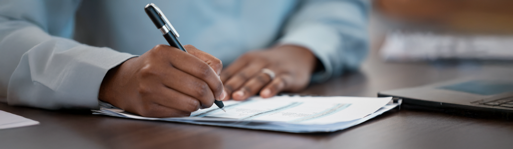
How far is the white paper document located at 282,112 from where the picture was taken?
42.1 cm
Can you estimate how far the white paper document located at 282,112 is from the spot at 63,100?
21.4 cm
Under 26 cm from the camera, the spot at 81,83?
no
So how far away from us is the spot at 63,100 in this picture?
45.1 cm
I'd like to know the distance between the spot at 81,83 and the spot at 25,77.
7.9 cm
